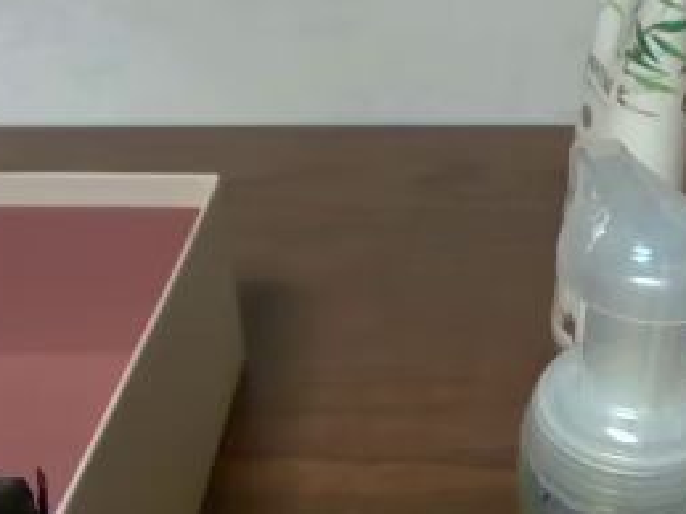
1. Tell me the distance between the camera and point x=422, y=41.
Options: 58.2cm | 28.8cm
58.2cm
2. I'd like to know which is nearer the camera: point x=623, y=446 or point x=284, y=459.
Options: point x=623, y=446 | point x=284, y=459
point x=623, y=446
3. Checking: how far is point x=488, y=250 from my camera right now?
Options: 85.6cm | 25.4cm | 46.7cm
46.7cm
4. I'm wondering how far point x=623, y=446 is from point x=284, y=459.
Options: 5.0cm | 20.7cm | 10.2cm | 2.5cm
20.7cm
5. Could you work out the distance between point x=149, y=96 and point x=117, y=366?
Options: 78.8cm | 47.2cm | 28.2cm | 16.9cm
28.2cm
